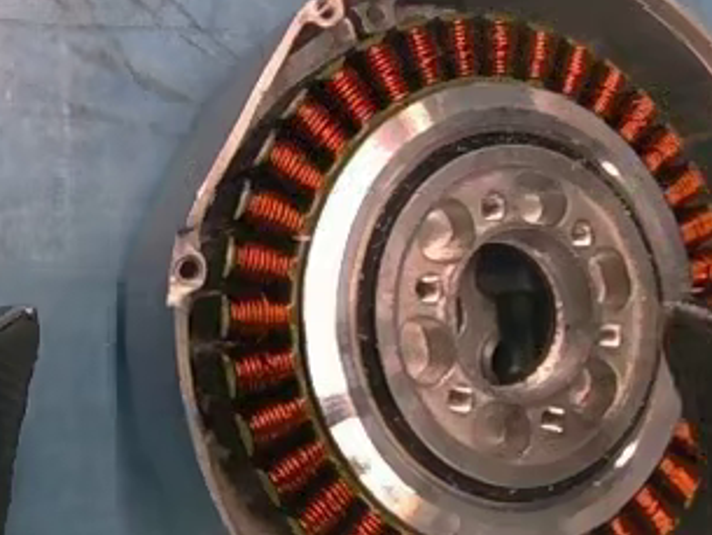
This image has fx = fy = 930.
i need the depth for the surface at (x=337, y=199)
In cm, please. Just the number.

12.0

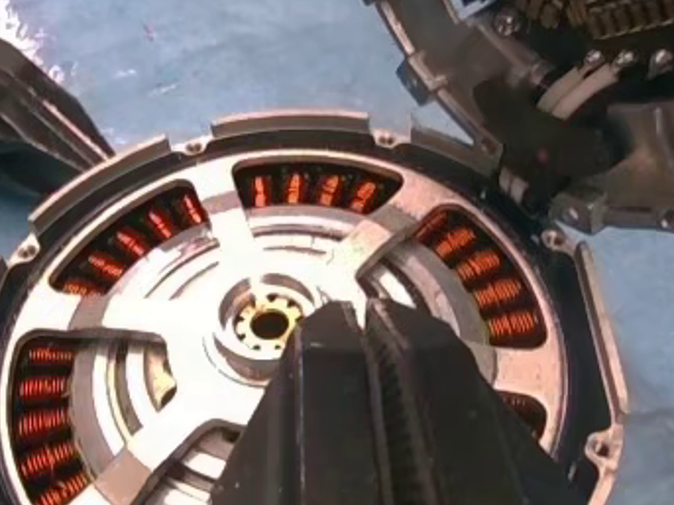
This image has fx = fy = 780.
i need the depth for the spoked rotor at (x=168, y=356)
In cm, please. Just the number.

10.9

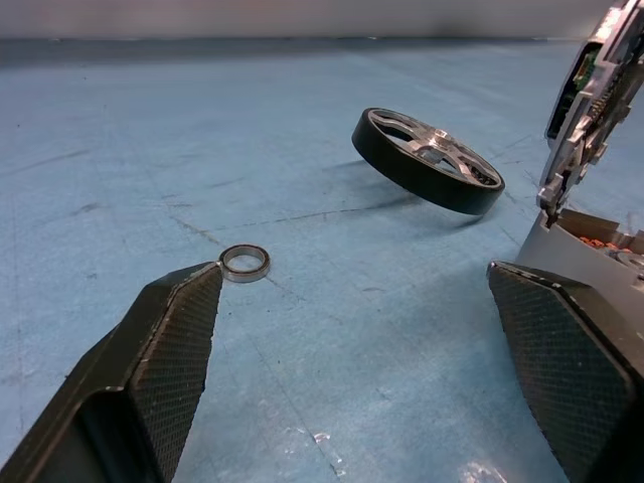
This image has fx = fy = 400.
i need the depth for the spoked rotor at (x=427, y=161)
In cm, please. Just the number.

17.9

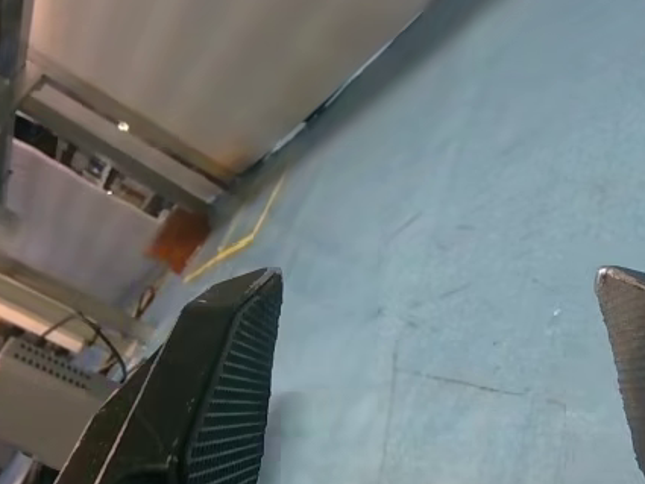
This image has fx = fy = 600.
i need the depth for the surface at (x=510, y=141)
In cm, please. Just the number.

30.9

